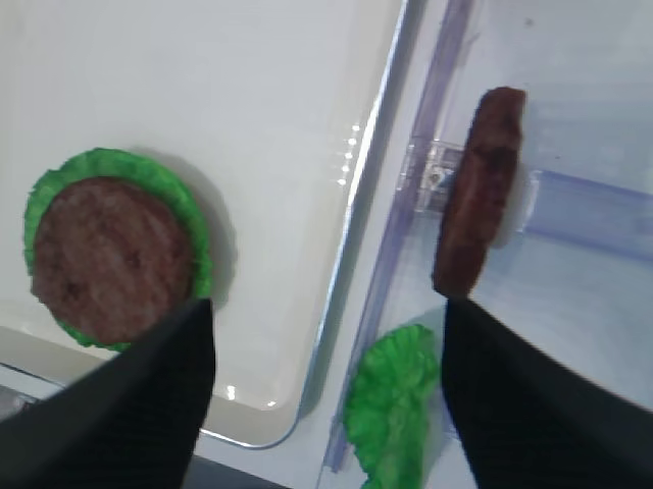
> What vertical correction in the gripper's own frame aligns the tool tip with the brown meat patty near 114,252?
1.6 inches down.
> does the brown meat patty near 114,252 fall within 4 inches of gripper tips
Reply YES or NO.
NO.
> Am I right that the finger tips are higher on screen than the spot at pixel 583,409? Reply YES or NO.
YES.
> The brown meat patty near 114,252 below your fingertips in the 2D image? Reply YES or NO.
NO.
